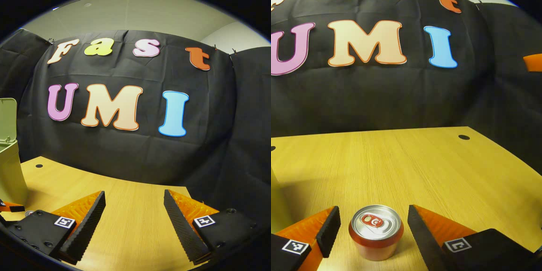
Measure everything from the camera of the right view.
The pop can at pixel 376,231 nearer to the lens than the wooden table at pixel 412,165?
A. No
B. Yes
B

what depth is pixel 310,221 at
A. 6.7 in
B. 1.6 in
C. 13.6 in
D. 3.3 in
D

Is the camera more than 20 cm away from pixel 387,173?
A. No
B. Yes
B

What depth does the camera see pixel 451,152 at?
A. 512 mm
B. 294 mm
A

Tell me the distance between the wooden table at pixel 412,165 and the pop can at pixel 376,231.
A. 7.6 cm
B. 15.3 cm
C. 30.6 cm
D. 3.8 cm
C

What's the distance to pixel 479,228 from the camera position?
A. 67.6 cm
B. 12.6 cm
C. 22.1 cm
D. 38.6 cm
C

